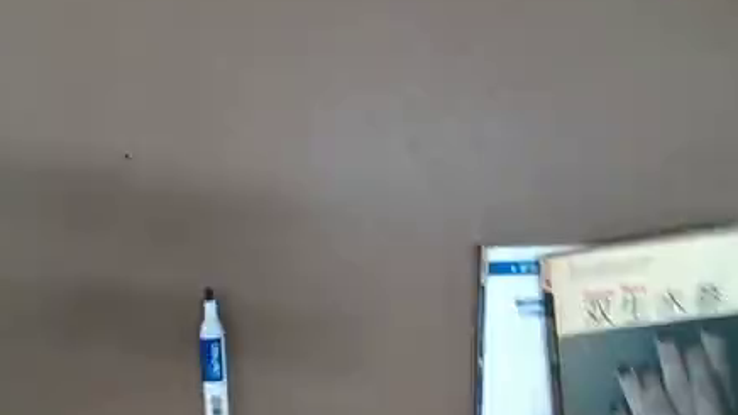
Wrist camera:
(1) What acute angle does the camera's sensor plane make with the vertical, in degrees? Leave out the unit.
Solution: 83
